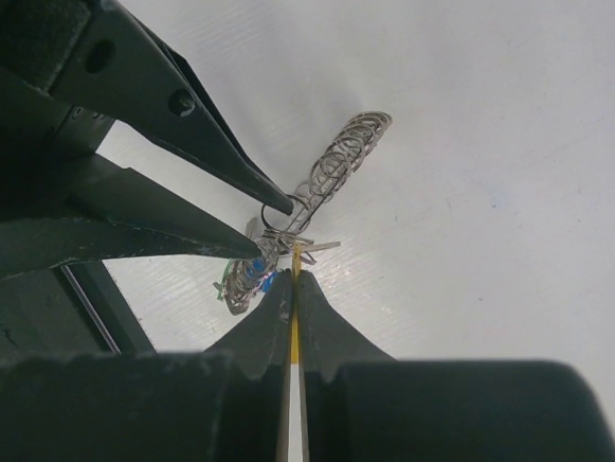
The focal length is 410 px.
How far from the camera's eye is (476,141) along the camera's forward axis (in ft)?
1.069

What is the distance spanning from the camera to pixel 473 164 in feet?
1.078

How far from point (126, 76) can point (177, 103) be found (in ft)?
0.071

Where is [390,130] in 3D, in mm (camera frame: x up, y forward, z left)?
(78, 321, -64)

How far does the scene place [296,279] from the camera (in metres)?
0.136

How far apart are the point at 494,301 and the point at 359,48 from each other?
231 millimetres

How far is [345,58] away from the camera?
31.2cm

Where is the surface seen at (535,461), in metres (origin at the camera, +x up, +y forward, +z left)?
(-0.016, 0.029, -0.016)

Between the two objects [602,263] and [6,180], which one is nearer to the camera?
[6,180]

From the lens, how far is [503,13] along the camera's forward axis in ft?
1.025

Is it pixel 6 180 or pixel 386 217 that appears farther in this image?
pixel 386 217

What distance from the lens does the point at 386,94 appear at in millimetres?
317

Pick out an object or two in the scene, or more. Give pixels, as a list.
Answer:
- yellow key (296,260)
- blue key (260,269)

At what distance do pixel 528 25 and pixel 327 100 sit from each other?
163mm

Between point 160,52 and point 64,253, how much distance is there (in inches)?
2.43

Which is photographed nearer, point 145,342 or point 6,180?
point 6,180

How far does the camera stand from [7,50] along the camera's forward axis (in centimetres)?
7.3

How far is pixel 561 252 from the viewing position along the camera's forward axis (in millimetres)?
342
